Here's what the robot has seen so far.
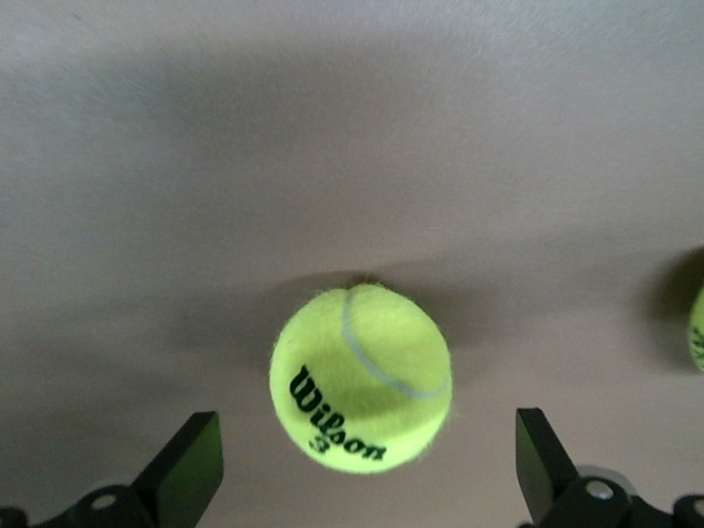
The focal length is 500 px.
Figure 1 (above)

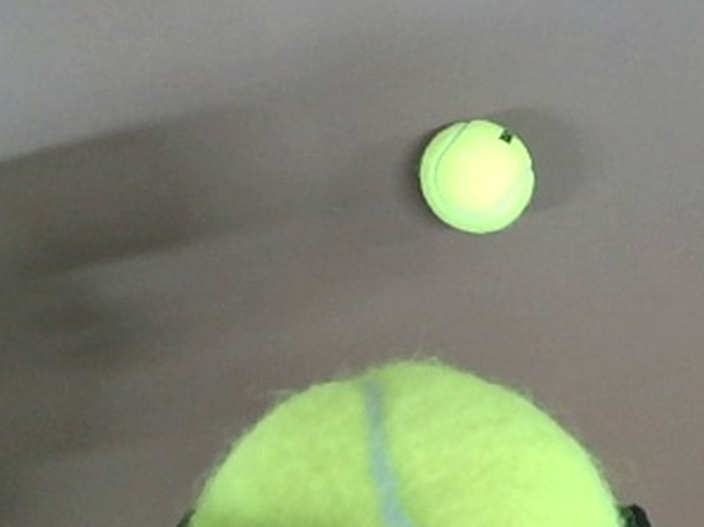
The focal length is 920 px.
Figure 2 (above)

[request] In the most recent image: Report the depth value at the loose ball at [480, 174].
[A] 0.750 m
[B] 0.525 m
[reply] [B]
